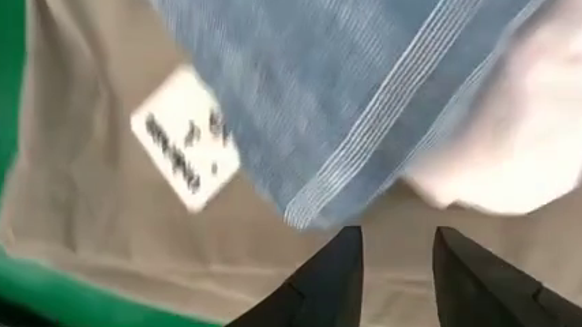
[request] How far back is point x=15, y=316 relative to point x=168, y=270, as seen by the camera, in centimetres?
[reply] 13.2
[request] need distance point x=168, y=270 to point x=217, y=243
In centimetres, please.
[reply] 2.6
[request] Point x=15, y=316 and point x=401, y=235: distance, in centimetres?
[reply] 29.0
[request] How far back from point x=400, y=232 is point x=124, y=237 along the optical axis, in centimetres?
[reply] 4.0
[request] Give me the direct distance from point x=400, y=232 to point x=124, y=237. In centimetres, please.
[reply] 11.5
